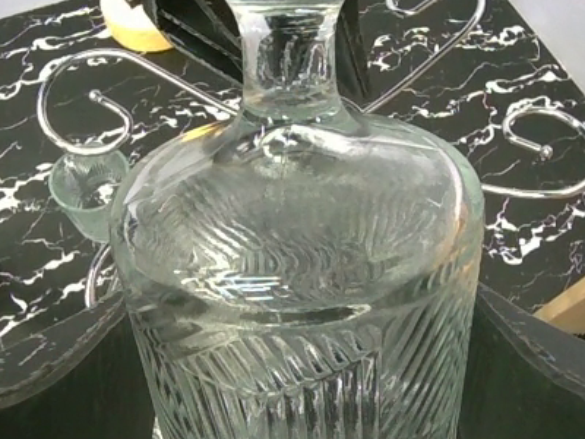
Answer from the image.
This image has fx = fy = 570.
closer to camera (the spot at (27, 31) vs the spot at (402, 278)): spot at (402, 278)
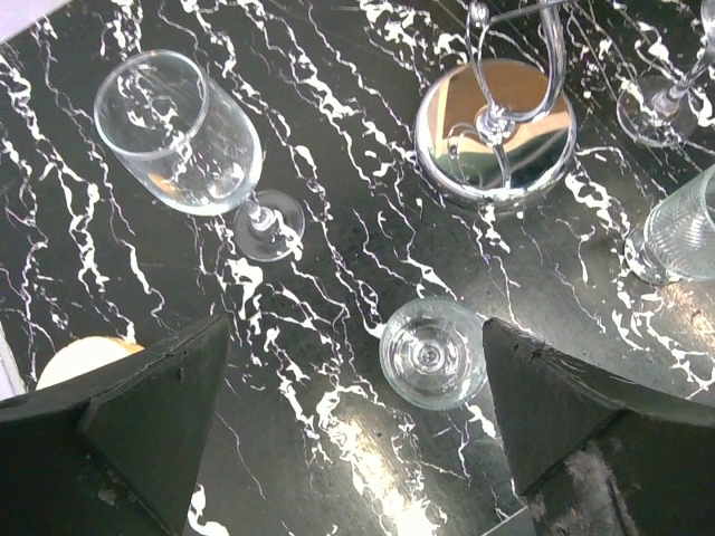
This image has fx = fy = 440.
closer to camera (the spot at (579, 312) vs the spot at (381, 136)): spot at (579, 312)
